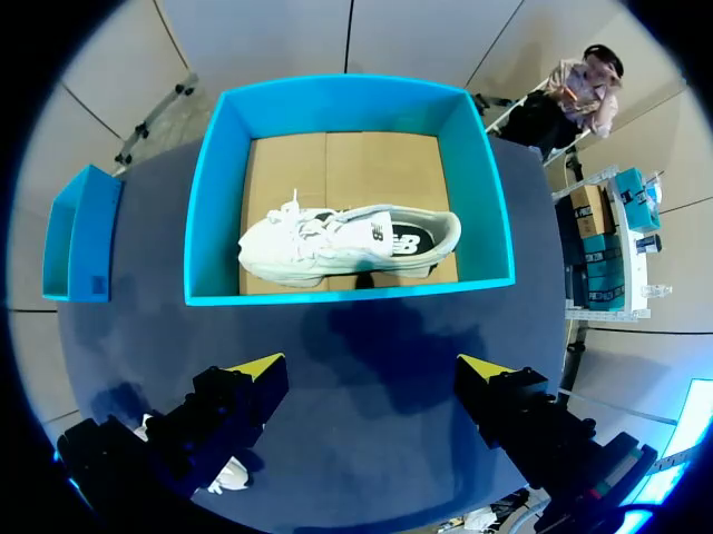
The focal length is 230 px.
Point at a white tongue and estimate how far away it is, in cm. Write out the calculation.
Location: (370, 233)
Edges: (334, 234), (392, 234)
Size in the image = 392 − 334 = 58 px
Actual size ≈ 6.5 cm
Depth = focal length × actual size ÷ size in the image = 230 × 6.5 ÷ 58 = 25.8 cm
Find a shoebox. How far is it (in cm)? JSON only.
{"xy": [261, 117], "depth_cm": 29.0}
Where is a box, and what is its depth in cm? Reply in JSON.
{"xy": [340, 102], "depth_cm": 29.2}
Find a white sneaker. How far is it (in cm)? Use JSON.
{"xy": [295, 247], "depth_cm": 26.0}
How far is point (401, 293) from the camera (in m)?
0.220
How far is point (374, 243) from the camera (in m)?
0.253
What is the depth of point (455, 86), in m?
1.206
